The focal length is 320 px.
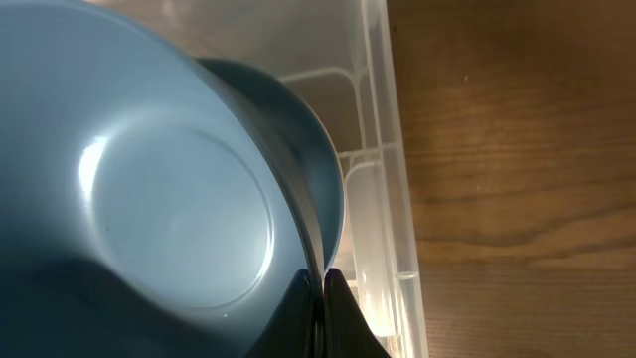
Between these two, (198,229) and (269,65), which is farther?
(269,65)

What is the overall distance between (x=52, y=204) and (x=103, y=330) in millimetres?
57

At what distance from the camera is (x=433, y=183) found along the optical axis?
247mm

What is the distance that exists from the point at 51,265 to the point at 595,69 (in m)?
0.337

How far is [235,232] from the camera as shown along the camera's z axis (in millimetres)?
134

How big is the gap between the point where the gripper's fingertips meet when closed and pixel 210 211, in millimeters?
62

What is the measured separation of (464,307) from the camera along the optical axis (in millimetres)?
248

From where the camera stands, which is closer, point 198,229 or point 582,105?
point 198,229

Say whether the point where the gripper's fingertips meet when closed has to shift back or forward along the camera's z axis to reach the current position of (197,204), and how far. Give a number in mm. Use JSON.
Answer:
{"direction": "forward", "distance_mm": 40}

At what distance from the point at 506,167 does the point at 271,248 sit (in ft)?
0.635

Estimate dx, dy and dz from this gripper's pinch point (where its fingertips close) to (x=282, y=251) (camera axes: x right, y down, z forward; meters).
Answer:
(-0.013, -0.005, 0.035)

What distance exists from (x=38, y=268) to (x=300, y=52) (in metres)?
0.216

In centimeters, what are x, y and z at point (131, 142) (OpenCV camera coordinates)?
(-7.7, -1.5, 13.4)

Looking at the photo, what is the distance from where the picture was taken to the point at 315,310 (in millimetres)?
74

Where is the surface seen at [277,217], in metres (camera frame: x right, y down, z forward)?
(-0.015, 0.016, 0.130)

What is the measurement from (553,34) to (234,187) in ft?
0.805

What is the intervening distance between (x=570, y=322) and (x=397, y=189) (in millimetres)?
158

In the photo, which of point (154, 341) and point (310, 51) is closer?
point (154, 341)

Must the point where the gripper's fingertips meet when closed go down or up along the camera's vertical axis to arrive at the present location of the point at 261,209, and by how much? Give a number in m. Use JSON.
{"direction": "up", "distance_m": 0.022}

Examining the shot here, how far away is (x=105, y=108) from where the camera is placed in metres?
0.128

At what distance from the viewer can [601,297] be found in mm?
229

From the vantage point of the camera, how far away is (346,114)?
25.7 cm

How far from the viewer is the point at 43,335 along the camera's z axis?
128 mm

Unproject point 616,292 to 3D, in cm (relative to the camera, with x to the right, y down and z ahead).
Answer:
(21.4, 8.2, 22.7)

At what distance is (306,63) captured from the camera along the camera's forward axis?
0.855 feet
